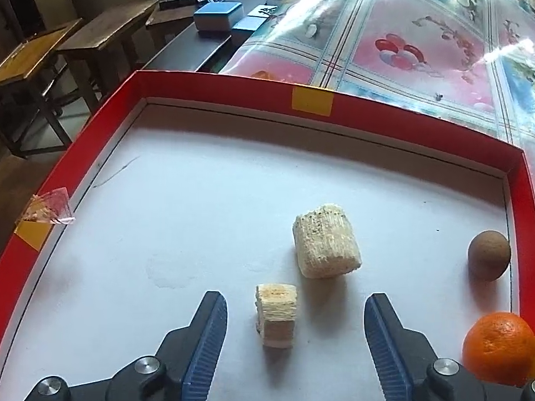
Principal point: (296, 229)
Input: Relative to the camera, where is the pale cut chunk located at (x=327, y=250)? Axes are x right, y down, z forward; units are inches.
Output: (0.5, 0.5, 5.3)
